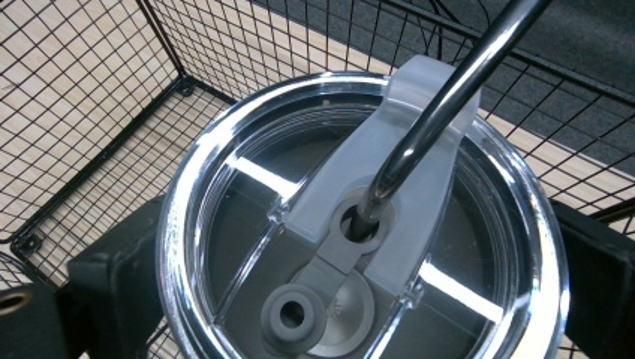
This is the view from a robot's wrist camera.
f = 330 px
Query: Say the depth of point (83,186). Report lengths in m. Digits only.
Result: 0.271
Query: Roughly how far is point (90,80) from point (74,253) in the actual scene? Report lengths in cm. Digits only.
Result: 17.4
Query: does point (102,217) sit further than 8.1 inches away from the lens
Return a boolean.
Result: true
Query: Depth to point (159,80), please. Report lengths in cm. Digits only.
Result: 31.8
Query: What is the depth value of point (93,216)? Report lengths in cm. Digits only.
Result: 26.1
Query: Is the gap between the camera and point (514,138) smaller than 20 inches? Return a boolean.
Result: true
